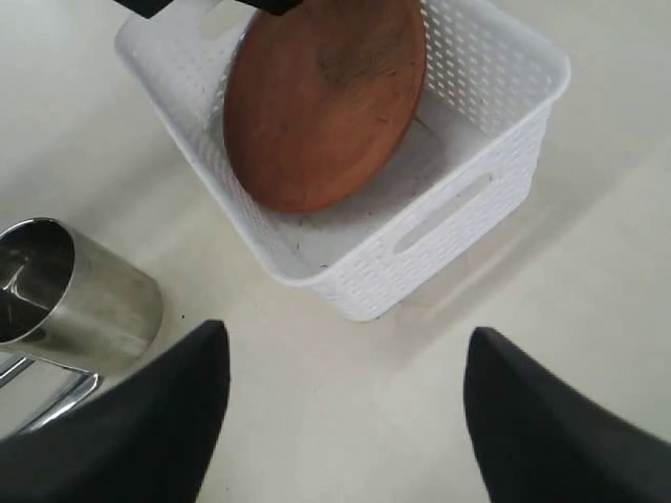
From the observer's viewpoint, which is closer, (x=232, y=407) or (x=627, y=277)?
(x=627, y=277)

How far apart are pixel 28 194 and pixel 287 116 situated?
0.746 feet

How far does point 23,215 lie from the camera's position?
0.388m

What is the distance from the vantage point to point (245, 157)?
31.4cm

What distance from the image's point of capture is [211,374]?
107 millimetres

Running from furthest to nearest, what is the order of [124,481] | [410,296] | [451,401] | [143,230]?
[143,230], [410,296], [451,401], [124,481]

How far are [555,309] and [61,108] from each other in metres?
0.404

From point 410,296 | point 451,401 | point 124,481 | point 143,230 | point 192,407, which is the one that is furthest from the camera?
point 143,230

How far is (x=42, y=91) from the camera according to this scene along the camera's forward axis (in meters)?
0.451

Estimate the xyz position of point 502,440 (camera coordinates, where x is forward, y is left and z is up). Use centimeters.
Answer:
(9.7, -3.1, -3.9)

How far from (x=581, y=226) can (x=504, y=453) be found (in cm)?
19.7

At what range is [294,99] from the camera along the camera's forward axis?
0.304 meters

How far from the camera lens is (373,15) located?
0.902 feet

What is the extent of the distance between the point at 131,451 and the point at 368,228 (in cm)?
23.2

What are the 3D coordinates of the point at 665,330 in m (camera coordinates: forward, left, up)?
(0.233, -0.148, -0.044)

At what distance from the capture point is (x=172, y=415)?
0.087 m

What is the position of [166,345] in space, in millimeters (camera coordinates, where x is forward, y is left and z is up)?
(304, 98, -67)

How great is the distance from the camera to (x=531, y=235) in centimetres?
27.0

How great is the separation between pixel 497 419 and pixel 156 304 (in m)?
0.244

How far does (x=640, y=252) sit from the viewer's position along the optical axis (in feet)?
0.822

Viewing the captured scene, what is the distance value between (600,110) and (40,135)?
1.343 ft

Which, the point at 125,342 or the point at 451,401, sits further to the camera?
the point at 125,342

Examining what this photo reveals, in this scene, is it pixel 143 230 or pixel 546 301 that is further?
pixel 143 230
